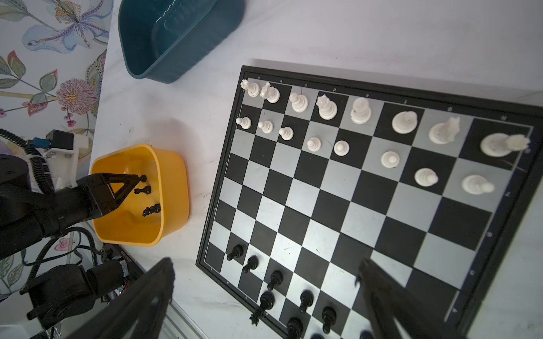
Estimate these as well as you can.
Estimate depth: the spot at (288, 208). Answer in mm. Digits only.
249
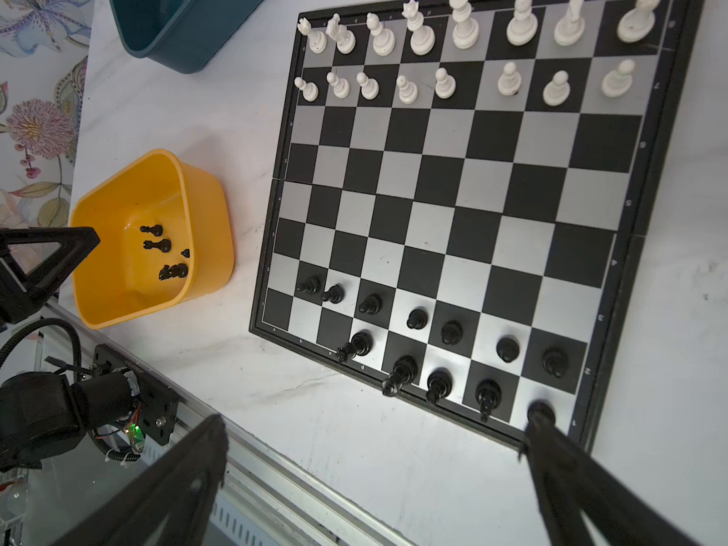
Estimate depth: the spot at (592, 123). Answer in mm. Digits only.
200
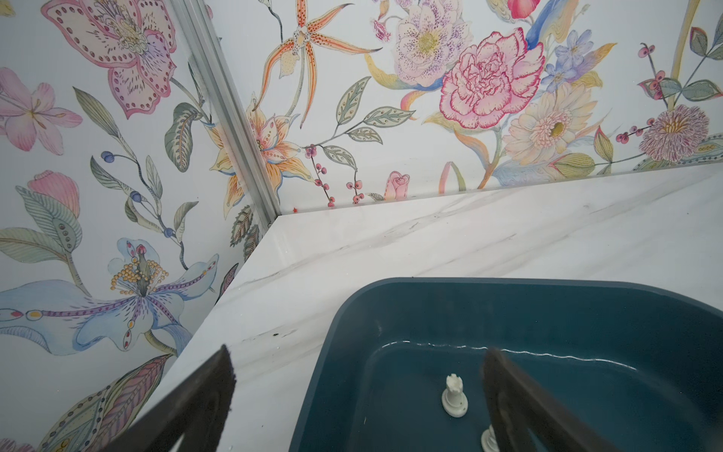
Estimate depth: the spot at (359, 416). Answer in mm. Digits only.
195
